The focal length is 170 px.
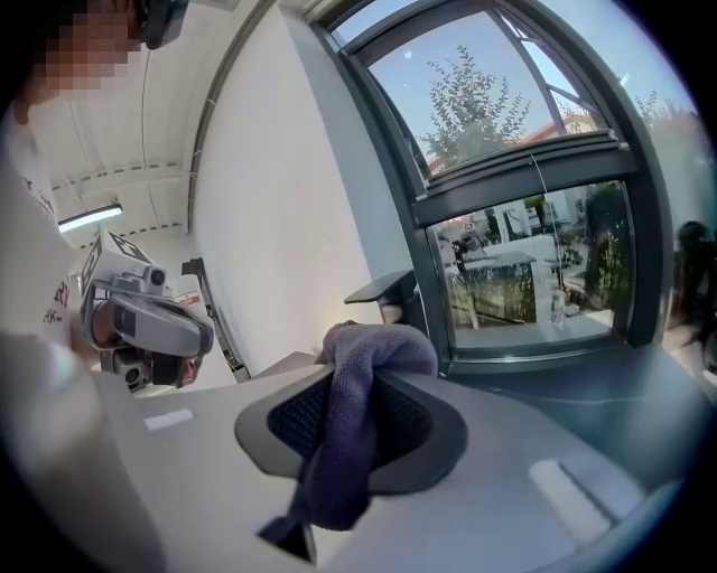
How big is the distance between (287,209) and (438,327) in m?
0.614

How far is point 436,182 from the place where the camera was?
431mm

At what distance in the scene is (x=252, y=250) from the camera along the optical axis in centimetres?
63.7

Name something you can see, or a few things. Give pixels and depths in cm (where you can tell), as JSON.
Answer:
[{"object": "cloth", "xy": [356, 415], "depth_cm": 8.7}, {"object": "window", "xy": [527, 259]}, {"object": "faucet", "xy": [387, 294]}]

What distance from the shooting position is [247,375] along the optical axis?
1743 millimetres

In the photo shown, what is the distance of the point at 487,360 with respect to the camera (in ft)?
1.782

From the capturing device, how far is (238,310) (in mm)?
1095

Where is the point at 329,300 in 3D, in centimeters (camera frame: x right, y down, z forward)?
(-6.5, 4.1, 40.6)

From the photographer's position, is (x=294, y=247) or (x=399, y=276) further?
(x=294, y=247)

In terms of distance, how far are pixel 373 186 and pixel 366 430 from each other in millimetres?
453

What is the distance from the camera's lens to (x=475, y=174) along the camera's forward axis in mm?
359

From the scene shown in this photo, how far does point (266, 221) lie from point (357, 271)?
399mm

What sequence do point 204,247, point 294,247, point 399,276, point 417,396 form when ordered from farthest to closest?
point 204,247, point 294,247, point 399,276, point 417,396

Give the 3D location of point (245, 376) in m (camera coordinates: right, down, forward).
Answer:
(-1.362, 1.145, 1.723)

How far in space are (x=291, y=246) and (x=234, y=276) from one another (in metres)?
0.761

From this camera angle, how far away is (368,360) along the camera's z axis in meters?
0.089

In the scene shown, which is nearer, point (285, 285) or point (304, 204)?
point (304, 204)

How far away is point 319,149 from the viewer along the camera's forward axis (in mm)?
305
